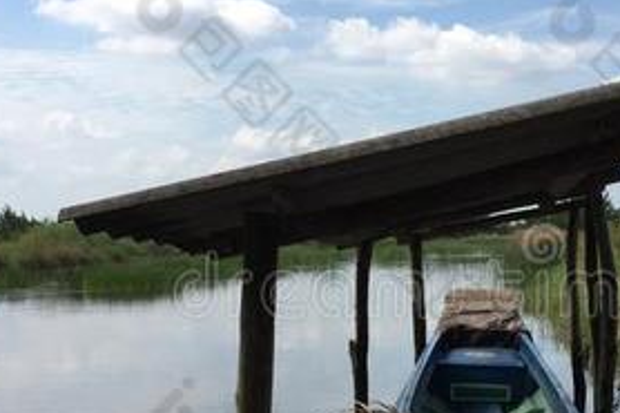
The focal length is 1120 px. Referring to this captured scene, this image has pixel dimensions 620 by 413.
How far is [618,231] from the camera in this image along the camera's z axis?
21771 millimetres

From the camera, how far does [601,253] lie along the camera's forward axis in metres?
9.66

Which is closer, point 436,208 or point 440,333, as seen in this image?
point 436,208

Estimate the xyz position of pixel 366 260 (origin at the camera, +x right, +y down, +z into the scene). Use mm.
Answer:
(551, 518, 10806)

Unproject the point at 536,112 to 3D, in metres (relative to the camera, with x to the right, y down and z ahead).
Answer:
(0.80, -0.33, 3.93)

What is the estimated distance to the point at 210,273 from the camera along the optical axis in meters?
37.2

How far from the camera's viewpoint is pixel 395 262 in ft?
138

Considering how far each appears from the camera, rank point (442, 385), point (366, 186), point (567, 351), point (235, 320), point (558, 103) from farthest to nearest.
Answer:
point (235, 320) > point (567, 351) > point (442, 385) > point (366, 186) > point (558, 103)

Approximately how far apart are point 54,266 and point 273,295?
33.5m

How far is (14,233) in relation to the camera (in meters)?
39.9

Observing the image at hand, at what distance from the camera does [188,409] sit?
44.9 feet

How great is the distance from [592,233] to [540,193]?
2795 mm

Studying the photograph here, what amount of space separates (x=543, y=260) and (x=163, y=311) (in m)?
8.95

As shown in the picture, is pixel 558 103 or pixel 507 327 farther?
pixel 507 327

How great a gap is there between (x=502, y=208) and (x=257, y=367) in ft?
13.7

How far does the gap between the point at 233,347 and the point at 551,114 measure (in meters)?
16.5

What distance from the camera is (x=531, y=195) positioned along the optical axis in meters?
7.47

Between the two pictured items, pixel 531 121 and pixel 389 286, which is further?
pixel 389 286

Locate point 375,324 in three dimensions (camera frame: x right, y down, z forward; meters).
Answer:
(1.43, 2.58, 24.25)

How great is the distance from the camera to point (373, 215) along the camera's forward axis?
16.5 feet

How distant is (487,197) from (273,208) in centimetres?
138

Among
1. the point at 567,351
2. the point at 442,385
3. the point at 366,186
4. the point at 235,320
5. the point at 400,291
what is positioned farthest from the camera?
the point at 400,291

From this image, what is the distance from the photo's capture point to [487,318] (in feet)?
37.4
